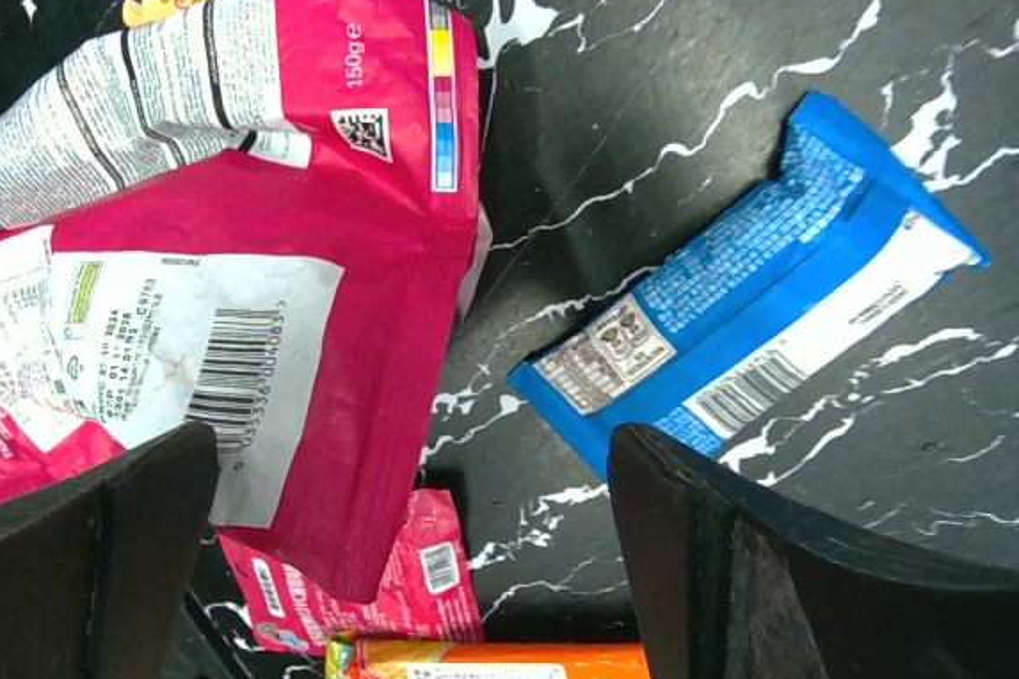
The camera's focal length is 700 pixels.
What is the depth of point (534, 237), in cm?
22.4
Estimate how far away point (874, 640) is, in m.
0.062
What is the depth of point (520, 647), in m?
0.256
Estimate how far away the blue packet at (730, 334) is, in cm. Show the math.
Physical span ≈ 12.7 cm
Opposite edges: (590, 466), (908, 168)
Apparent span = √((908 - 590)² + (466 - 168)²) = 436 px
Distance from the camera = focal length × physical span / apparent span = 700 × 12.7 / 436 = 20.4 cm
